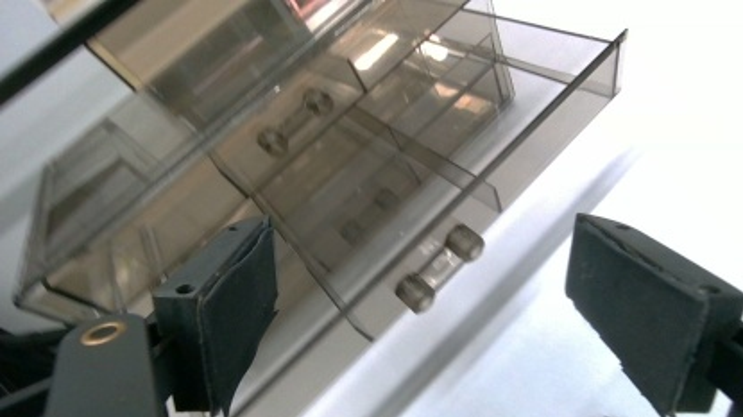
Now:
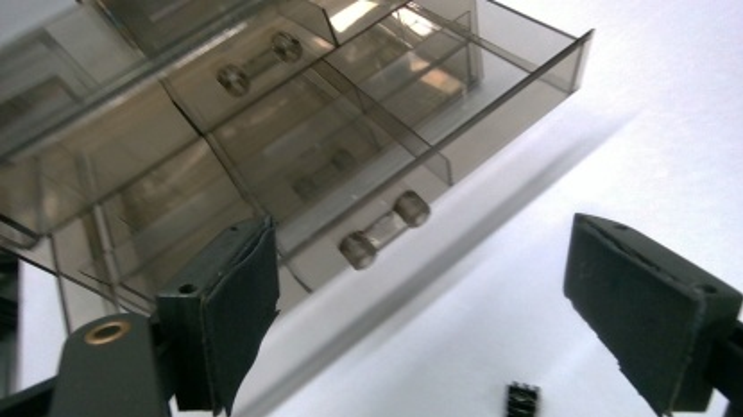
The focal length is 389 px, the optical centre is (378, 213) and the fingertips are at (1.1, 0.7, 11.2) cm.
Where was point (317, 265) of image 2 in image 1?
[376, 312]
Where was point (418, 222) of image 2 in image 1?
[473, 256]
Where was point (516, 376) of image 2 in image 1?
[607, 410]
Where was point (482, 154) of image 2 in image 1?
[529, 175]
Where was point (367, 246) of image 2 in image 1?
[424, 287]
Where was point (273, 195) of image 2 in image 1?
[322, 244]
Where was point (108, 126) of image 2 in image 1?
[168, 198]
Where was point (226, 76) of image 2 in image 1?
[265, 138]
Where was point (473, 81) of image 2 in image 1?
[505, 100]
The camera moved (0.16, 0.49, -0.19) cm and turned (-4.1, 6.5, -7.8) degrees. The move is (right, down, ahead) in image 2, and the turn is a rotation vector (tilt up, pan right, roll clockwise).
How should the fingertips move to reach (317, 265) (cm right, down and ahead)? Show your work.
In image 1: (376, 312)
Lens distortion: small
Without the rotation = (376, 312) rotated by (4.1, -6.5, 7.8) degrees = (321, 279)
Shift in y = 279 - 265 = 14 px
Pixels from centre = 279 - 213 = 66 px
Depth = (focal length · move down - pixels from centre · move ahead) / shift = (389 · 0.49 - 66 · (-0.19)) / 14 = (190.61 - (-12.54)) / 14 = 203.15 / 14 = 14.5 cm
Right of the camera = (x - centre x) · depth / focal length = (317 - 378) · 14.5 / 389 = -2.3 cm
Down from the camera = (y - centre y) · depth / focal length = (265 - 213) · 14.5 / 389 = 1.9 cm
Offset = (right, down, depth) - fingertips = (-2.3, 1.9, 14.5) - (1.1, 0.7, 11.2) = (-3.4, 1.2, 3.3) cm
If I closed now, would that point be between the fingertips? no
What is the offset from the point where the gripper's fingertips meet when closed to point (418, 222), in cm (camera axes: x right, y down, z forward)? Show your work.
In image 1: (473, 256)
Lens distortion: small
Without the rotation = (473, 256) rotated by (4.1, -6.5, 7.8) degrees = (422, 237)
Shift in y = 237 - 222 = 15 px
Pixels from centre = 237 - 213 = 24 px
Depth = (focal length · move down - pixels from centre · move ahead) / shift = (389 · 0.49 - 24 · (-0.19)) / 15 = (190.61 - (-4.56)) / 15 = 195.17 / 15 = 13.0 cm
Right of the camera = (x - centre x) · depth / focal length = (418 - 378) · 13.0 / 389 = 1.3 cm
Down from the camera = (y - centre y) · depth / focal length = (222 - 213) · 13.0 / 389 = 0.3 cm
Offset = (right, down, depth) - fingertips = (1.3, 0.3, 13.0) - (1.1, 0.7, 11.2) = (0.2, -0.4, 1.8) cm
If I closed now, would that point be between the fingertips? no
